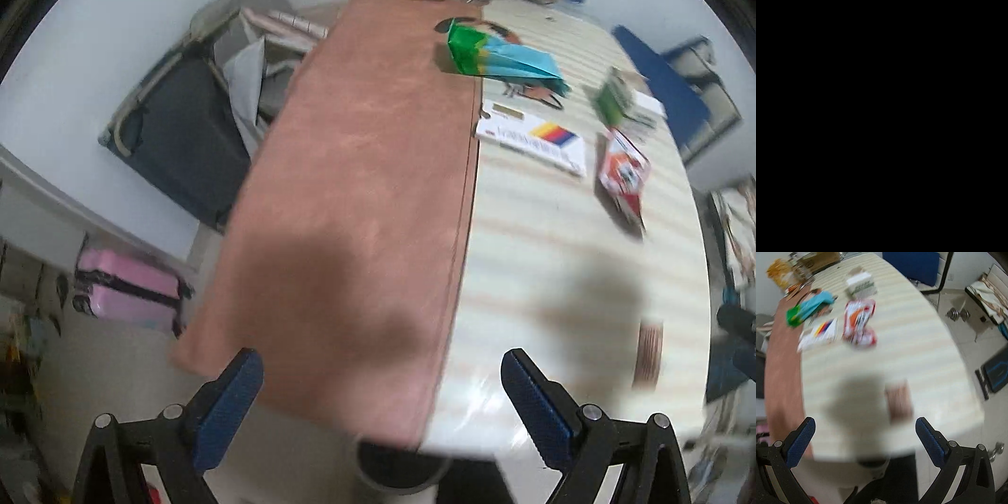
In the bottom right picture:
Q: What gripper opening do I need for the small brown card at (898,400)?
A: approx. 54mm
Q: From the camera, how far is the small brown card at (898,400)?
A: approx. 260mm
